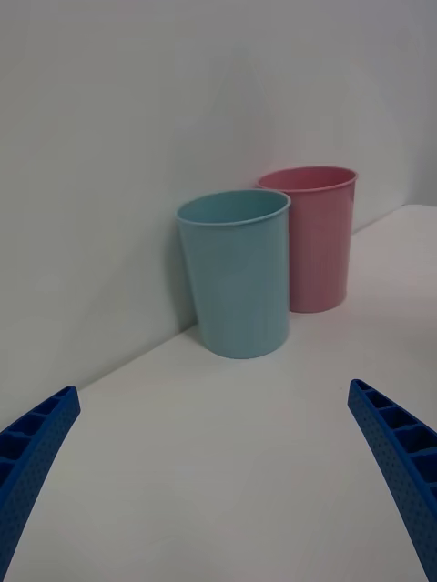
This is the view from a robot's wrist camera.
Question: What's the range from the camera to pixel [248, 406]? No need to be exact. Write numbers in words.
Answer: forty-seven centimetres

Question: What's the range from the camera to pixel [110, 84]? No need to be exact. Write numbers in words.
Answer: forty-three centimetres

Question: What's the range from the camera to pixel [204, 530]? No need to be exact. Write numbers in words.
Answer: thirty-four centimetres

Question: What's the range from the camera to pixel [113, 12]? No need to be exact. Write numbers in words.
Answer: forty-one centimetres

Question: What's the range from the camera to pixel [409, 274]? No need to be exact. Write numbers in words.
Answer: seventy-one centimetres

Question: What's the range from the camera to pixel [348, 230]? No need to be exact. Write numbers in words.
Answer: fifty-nine centimetres

